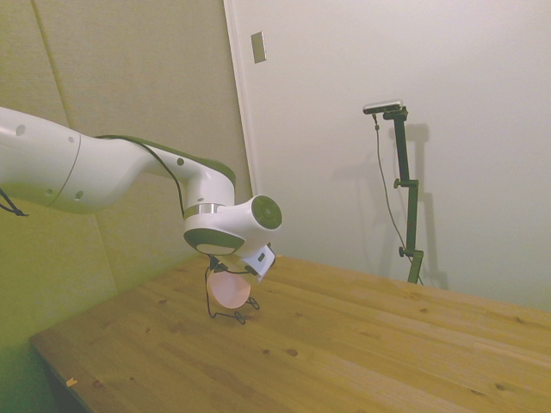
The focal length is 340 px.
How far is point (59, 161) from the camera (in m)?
0.413
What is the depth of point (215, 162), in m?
0.649
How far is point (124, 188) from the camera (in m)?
0.487
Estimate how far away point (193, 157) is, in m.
0.625
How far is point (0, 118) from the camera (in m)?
0.382
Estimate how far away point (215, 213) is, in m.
0.598
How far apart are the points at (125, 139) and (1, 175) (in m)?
0.174
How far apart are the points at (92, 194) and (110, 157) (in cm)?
5.7
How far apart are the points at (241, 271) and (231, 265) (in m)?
0.029
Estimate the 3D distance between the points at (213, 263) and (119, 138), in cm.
42.0
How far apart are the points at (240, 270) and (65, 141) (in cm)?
46.5
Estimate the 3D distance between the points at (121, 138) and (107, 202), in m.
0.111
